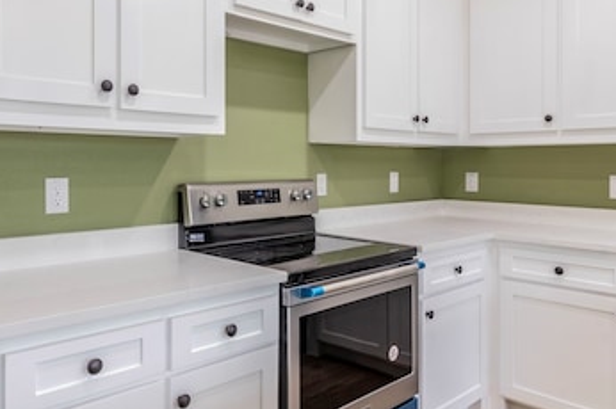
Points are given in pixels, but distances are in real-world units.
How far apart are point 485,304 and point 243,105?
5.00ft

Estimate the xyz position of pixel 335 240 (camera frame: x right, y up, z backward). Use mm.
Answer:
(111, -155, -2397)

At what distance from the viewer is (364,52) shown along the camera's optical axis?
2498 millimetres

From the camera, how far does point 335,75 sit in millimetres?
2569

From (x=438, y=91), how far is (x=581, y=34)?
0.68 metres

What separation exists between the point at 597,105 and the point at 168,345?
7.50 ft

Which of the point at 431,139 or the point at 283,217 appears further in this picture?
the point at 431,139

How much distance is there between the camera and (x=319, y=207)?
108 inches

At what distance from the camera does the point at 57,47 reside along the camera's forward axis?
4.82 feet

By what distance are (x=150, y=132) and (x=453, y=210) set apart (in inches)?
91.3

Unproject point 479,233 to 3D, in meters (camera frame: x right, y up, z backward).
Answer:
(0.81, -0.14, -2.72)

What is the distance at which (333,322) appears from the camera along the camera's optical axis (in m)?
1.90

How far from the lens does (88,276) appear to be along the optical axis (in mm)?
1588

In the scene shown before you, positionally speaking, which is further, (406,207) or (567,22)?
(406,207)

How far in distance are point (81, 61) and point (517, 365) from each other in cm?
238

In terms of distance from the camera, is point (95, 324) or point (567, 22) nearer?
point (95, 324)

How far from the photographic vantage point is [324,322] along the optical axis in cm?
186

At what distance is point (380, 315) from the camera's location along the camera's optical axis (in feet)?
6.94

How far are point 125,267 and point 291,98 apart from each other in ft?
4.02

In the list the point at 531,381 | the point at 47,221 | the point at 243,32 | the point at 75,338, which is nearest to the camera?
the point at 75,338

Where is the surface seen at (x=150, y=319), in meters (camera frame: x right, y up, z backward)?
(-0.41, -0.30, -1.40)

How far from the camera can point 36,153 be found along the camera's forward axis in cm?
173

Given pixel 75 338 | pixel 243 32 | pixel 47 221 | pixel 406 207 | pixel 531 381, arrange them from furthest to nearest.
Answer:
pixel 406 207 > pixel 531 381 > pixel 243 32 > pixel 47 221 > pixel 75 338
